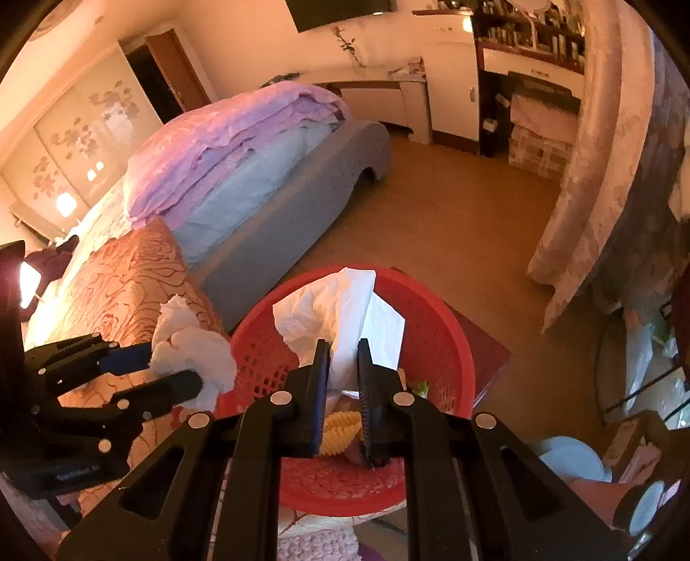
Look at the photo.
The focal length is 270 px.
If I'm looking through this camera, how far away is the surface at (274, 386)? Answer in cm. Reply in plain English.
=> Approximately 25.8 centimetres.
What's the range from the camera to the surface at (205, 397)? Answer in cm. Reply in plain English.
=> Close to 12.4 centimetres.
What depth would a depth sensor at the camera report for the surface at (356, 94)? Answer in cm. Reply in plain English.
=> 130.2 centimetres, roughly.
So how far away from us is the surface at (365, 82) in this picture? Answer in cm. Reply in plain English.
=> 123.3 centimetres or so.
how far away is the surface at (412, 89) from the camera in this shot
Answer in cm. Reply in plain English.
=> The camera is 106.9 centimetres from the surface at (412, 89).
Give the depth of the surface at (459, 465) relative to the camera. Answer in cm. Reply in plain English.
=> Roughly 6.1 centimetres.
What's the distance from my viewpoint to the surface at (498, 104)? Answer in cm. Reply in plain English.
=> Approximately 95.9 centimetres.
